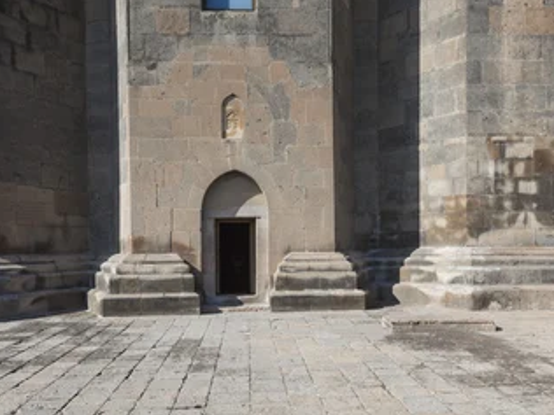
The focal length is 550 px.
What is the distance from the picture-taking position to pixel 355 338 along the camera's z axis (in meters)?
6.71

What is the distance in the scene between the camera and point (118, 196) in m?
10.3

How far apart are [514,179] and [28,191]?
8.41m

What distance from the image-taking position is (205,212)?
371 inches

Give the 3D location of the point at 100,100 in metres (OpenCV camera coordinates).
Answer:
(-3.42, -2.04, 10.83)

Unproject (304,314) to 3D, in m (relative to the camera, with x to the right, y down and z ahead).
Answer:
(0.43, 1.73, 8.76)

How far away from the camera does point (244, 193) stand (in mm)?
9525

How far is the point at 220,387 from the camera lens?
4.55m

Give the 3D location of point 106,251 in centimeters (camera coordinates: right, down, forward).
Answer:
(-334, 87, 1062)

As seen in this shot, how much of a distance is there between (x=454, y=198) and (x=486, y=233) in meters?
0.81

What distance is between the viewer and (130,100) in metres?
9.25

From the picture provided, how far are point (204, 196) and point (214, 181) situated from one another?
32 cm

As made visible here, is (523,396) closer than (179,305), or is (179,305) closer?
(523,396)

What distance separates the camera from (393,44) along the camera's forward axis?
11123 millimetres

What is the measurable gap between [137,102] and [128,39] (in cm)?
103

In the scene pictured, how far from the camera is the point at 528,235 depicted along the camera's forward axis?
959 centimetres

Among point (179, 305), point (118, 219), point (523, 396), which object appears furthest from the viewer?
point (118, 219)

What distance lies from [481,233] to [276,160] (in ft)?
12.2

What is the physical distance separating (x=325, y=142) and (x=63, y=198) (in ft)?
16.3

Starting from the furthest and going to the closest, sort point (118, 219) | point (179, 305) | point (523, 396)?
point (118, 219)
point (179, 305)
point (523, 396)

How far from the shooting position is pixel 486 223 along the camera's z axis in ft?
31.5

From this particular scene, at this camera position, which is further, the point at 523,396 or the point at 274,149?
the point at 274,149
